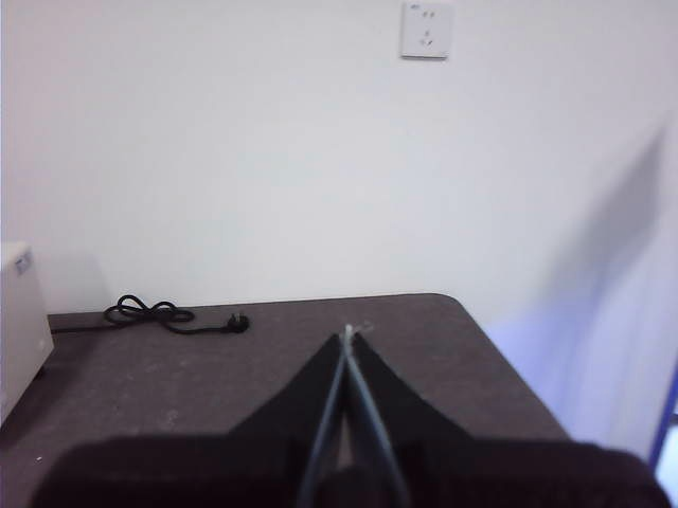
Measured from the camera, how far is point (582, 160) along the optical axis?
94.0 cm

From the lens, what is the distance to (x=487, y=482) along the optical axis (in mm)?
53

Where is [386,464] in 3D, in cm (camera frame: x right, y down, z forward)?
(0.6, 3.5, 7.8)

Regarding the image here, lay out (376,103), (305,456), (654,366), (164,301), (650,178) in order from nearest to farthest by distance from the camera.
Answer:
1. (305,456)
2. (376,103)
3. (164,301)
4. (650,178)
5. (654,366)

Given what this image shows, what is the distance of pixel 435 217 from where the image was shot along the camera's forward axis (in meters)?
0.941

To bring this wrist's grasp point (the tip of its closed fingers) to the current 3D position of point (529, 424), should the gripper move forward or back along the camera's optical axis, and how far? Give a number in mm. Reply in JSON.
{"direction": "forward", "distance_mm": 518}

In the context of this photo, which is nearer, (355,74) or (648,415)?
(355,74)

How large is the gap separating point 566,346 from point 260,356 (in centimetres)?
71.8

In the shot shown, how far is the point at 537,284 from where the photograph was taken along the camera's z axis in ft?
3.373

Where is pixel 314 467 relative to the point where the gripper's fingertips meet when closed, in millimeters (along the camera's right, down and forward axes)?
(-6, 10, -53)

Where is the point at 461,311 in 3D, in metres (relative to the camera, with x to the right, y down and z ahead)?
(0.224, 0.117, 0.941)

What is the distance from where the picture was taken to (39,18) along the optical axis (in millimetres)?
708

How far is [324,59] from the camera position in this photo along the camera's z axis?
31.48 inches

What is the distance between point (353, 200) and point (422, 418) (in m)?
0.826

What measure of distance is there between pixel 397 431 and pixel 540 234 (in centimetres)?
98.8

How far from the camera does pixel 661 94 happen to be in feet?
3.015

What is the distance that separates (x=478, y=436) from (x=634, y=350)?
2.318ft

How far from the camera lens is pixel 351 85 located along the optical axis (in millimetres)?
822

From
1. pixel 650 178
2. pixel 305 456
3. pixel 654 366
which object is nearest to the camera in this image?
pixel 305 456

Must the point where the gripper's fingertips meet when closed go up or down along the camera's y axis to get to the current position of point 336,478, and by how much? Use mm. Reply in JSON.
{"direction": "down", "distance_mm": 42}

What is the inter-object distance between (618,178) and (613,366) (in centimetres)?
46.1

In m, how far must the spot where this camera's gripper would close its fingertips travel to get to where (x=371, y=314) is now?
0.795

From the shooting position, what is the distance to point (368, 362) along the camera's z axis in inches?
4.30

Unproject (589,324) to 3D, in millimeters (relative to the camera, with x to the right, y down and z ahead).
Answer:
(545, 162, 1082)

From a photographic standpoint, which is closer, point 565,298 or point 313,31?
point 313,31

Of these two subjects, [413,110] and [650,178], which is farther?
[650,178]

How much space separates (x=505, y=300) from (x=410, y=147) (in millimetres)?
403
